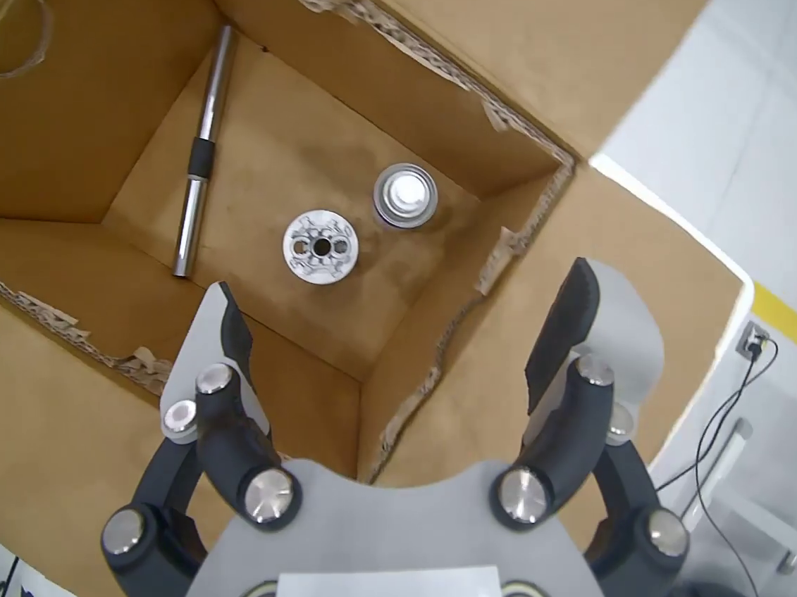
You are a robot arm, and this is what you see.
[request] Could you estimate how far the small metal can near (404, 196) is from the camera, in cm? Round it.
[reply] 28
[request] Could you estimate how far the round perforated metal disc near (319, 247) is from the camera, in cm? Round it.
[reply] 28
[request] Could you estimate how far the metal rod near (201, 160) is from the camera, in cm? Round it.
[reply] 30
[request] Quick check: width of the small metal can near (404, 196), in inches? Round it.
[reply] 2
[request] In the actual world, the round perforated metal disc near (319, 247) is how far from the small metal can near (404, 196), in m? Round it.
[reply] 0.08
